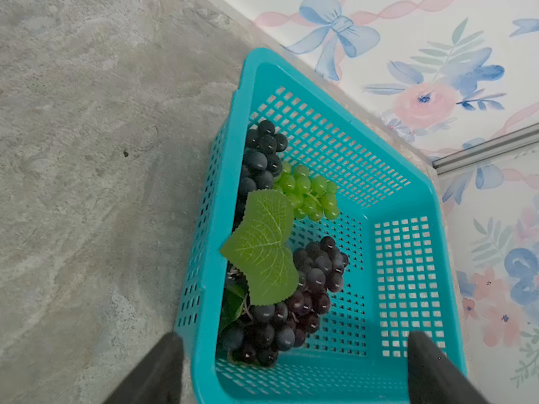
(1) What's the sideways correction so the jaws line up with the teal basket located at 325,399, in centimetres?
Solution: right 2.0
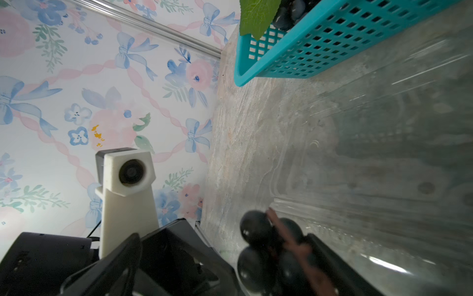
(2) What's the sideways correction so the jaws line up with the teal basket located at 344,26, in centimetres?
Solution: right 10.0
